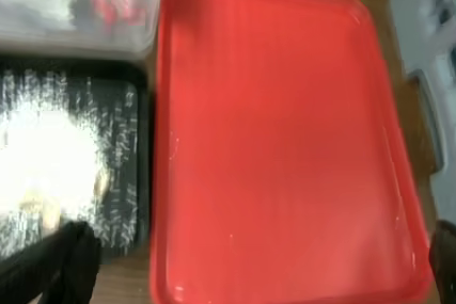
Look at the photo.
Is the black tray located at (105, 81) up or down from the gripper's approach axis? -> Down.
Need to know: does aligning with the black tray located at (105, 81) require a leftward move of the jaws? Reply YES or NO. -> YES.
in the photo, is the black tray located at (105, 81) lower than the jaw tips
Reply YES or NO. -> NO.
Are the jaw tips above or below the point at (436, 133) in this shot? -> Below.
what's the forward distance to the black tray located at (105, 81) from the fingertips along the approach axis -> ~0.263 meters.
